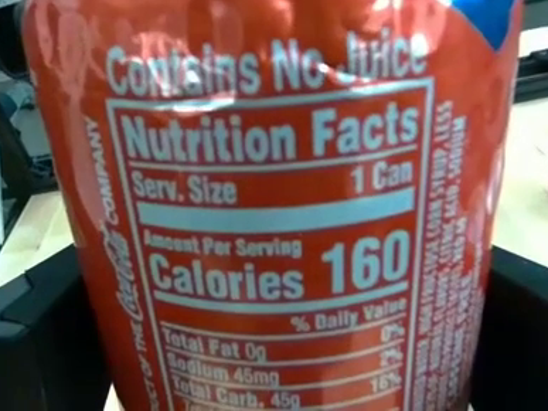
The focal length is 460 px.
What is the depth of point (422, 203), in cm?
5.5
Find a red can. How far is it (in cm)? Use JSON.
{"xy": [272, 40], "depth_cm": 4.8}
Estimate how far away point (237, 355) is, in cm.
5.9
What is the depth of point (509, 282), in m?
0.07
